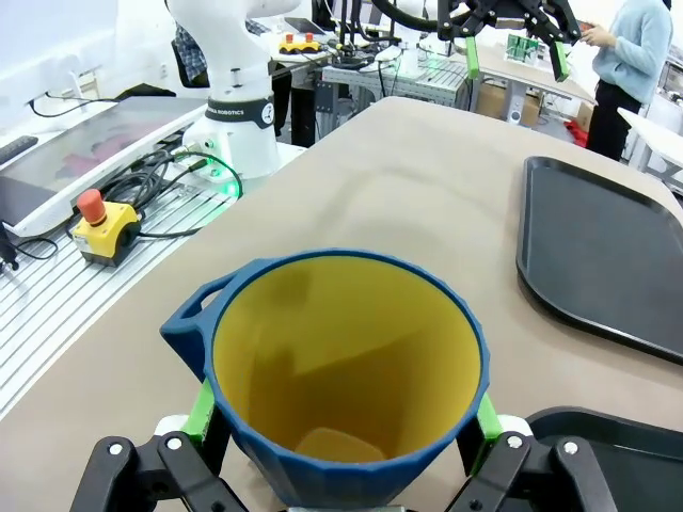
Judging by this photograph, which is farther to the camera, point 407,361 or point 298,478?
point 407,361

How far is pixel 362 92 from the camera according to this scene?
2.11 metres

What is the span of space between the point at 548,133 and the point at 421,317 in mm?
3938

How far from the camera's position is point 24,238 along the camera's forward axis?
0.49 m

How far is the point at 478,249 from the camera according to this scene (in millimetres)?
338

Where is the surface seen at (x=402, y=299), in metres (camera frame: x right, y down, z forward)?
(0.021, 0.012, 0.132)

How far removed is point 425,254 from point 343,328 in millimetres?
195

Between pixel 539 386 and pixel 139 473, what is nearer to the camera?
pixel 139 473

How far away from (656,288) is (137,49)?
10.331 feet

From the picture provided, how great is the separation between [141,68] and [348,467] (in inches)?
124.18

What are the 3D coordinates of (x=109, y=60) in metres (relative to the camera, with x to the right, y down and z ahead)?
(-0.754, -0.666, 0.959)

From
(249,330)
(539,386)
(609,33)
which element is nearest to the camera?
(249,330)

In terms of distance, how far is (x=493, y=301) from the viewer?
287mm

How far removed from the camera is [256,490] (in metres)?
0.17

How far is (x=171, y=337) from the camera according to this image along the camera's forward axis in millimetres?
122

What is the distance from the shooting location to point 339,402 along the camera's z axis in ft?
0.55

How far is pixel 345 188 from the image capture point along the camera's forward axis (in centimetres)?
40.9

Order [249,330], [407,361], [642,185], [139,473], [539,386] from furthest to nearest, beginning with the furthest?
1. [642,185]
2. [539,386]
3. [407,361]
4. [249,330]
5. [139,473]

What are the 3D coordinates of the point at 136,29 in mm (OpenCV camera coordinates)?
(-1520, -1743, 2169)

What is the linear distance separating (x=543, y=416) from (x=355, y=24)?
2.09 m

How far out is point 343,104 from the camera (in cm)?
214.8

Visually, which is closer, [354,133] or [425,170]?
[425,170]

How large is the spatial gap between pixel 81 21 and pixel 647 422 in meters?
1.42
